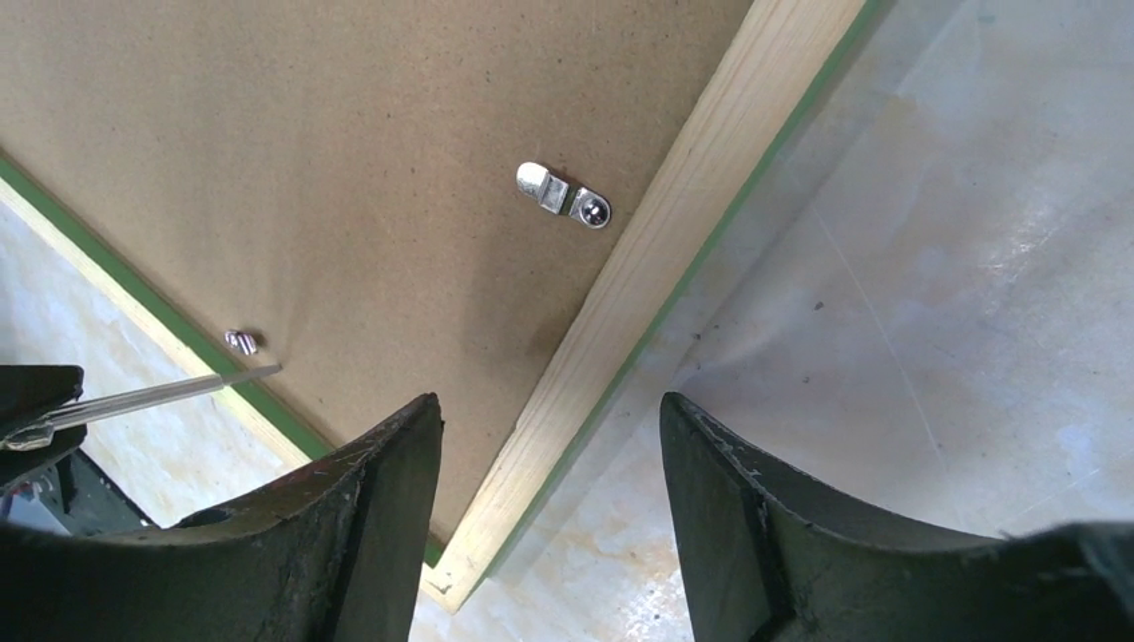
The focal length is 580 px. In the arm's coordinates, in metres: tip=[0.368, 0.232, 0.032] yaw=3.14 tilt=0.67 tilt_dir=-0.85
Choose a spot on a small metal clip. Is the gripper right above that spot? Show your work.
Small metal clip: pixel (540, 186)
Where the gripper would land: (557, 400)
Gap right in the image ≈ -0.004 m
Gap up in the image ≈ 0.054 m
Image right, in the arm's axes = (cos(yaw), sin(yaw)) = (cos(3.14), sin(3.14)) = (-1.000, 0.002)
Image up, in the arm's axes = (-sin(yaw), cos(yaw)) = (-0.002, -1.000)
Move = gap right * image right + gap up * image up = -0.004 * (-1.000, 0.002) + 0.054 * (-0.002, -1.000) = (0.004, -0.054) m
New position = tip + move = (0.368, 0.232) + (0.004, -0.054) = (0.372, 0.178) m
Distance to move = sqrt(0.004^2 + (-0.054)^2) = 0.054 m
Lined up (within 0.02 m)? 0.054 >= 0.02, so no
